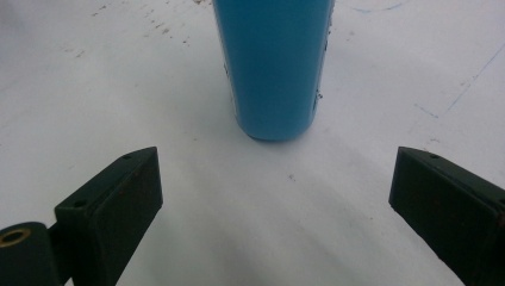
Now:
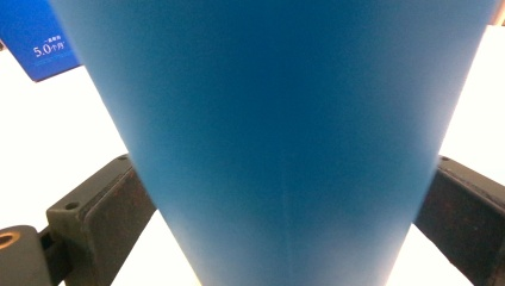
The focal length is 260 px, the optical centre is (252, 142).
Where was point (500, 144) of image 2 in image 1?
[450, 20]
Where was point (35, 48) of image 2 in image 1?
out of view
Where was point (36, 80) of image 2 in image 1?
out of view
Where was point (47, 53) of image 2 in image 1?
out of view
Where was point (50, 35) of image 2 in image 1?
out of view
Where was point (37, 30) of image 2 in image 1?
out of view
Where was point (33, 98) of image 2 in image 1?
out of view
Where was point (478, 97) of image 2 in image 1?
out of view
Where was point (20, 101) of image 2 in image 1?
out of view
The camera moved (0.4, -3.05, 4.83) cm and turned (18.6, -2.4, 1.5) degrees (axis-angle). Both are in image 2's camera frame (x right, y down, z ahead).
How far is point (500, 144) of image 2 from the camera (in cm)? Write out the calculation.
Match in image 1: (450, 20)
Lens distortion: small
Without the rotation = (450, 20) rotated by (-18.6, 2.4, -1.5) degrees = (446, 105)
Disparity in x = 446 - 500 = -54 px
Pixels from centre = 446 - 252 = 194 px
Depth = (focal length * move right - pixels from centre * move ahead) / disparity = (260 * 0.4 - 194 * 4.83) / (-54) = (104 - 937.02) / (-54) = -833.02 / (-54) = 15.4 cm
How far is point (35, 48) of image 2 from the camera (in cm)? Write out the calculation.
Match in image 1: out of view, so can't triangulate
Estimated depth ~ 30.1 cm
